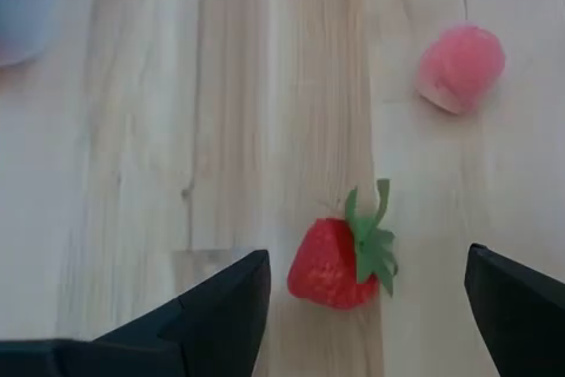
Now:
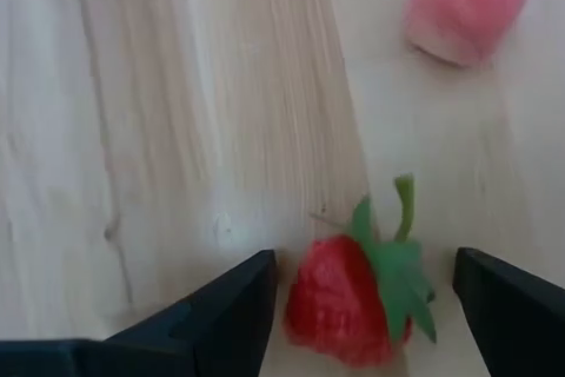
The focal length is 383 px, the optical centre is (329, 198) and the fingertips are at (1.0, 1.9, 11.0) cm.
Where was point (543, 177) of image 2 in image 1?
[502, 202]
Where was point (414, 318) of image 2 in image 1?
[380, 280]
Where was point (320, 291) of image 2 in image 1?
[314, 256]
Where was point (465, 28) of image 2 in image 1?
[451, 85]
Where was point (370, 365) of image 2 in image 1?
[346, 309]
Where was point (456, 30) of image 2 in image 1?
[446, 85]
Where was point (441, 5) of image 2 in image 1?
[438, 68]
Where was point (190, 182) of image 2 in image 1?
[247, 167]
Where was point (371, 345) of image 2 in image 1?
[345, 296]
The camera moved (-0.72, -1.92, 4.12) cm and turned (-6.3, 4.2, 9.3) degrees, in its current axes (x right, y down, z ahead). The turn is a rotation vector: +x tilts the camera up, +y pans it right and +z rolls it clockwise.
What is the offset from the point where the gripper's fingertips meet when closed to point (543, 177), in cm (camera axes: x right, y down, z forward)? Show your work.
Same point in image 1: (502, 202)
Lens distortion: small
Without the rotation = (502, 202) rotated by (6.3, -4.2, -9.3) degrees = (466, 135)
Parallax in x = 466 − 543 = -77 px
Pixels from centre = 466 − 329 = 137 px
Depth = (focal length × move right − pixels from centre × move ahead) ÷ parallax = (383 × (-0.72) − 137 × 4.12) ÷ (-77) = (-275.76 − 564.44) ÷ (-77) = -840.2 ÷ (-77) = 10.9 cm
Right of the camera = (x − centre x) × depth ÷ focal length = (543 − 329) × 10.9 ÷ 383 = 6.1 cm
Down from the camera = (y − centre y) × depth ÷ focal length = (177 − 198) × 10.9 ÷ 383 = -0.6 cm
Offset = (right, down, depth) − fingertips = (6.1, -0.6, 10.9) − (1.0, 1.9, 11.0) = (5.1, -2.5, -0.1) cm
Between the fingers? no
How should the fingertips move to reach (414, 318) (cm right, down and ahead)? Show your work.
Same point in image 1: (380, 280)
Lens distortion: small
Without the rotation = (380, 280) rotated by (6.3, -4.2, -9.3) degrees = (360, 230)
Parallax in y = 230 − 318 = -88 px
Pixels from centre = 230 − 198 = 32 px
Depth = (focal length × move down − pixels from centre × move ahead) ÷ parallax = (383 × (-1.92) − 32 × 4.12) ÷ (-88) = (-735.36 − 131.84) ÷ (-88) = -867.2 ÷ (-88) = 9.9 cm
Right of the camera = (x − centre x) × depth ÷ focal length = (414 − 329) × 9.9 ÷ 383 = 2.2 cm
Down from the camera = (y − centre y) × depth ÷ focal length = (318 − 198) × 9.9 ÷ 383 = 3.1 cm
Offset = (right, down, depth) − fingertips = (2.2, 3.1, 9.9) − (1.0, 1.9, 11.0) = (1.2, 1.2, -1.1) cm
Between the fingers? yes
